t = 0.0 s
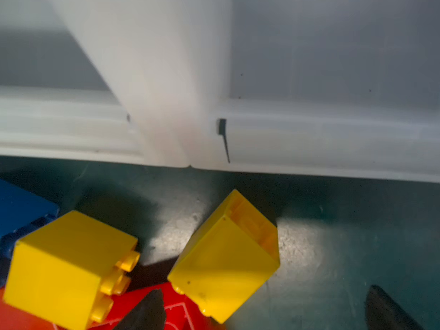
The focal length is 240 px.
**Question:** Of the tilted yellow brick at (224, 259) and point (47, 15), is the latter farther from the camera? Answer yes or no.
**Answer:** yes

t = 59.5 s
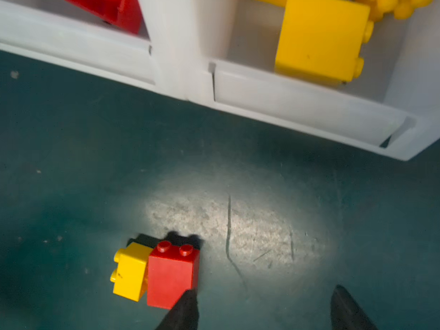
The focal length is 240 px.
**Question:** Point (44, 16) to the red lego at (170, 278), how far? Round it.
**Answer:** 15 cm

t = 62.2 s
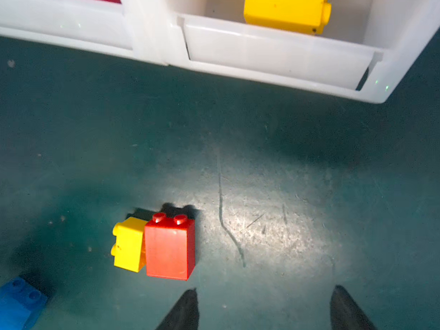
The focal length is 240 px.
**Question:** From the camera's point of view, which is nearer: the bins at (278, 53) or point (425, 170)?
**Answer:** the bins at (278, 53)

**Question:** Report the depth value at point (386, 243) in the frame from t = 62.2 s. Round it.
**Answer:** 16 cm

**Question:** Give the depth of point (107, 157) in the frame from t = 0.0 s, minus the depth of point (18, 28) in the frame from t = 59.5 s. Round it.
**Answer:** -3 cm

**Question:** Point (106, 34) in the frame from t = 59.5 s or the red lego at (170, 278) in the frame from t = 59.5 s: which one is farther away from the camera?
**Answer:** the red lego at (170, 278) in the frame from t = 59.5 s

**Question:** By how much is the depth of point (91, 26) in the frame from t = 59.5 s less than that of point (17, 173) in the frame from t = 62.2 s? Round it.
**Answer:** 9 cm

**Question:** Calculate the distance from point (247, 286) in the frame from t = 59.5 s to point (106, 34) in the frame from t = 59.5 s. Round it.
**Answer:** 17 cm

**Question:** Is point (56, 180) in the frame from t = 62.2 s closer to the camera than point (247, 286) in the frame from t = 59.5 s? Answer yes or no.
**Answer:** no

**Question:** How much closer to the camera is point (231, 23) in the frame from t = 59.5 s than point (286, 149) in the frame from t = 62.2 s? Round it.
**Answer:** 2 cm

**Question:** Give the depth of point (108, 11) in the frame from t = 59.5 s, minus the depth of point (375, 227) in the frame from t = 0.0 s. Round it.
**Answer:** 2 cm

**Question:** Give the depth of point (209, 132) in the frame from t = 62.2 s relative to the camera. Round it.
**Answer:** 17 cm

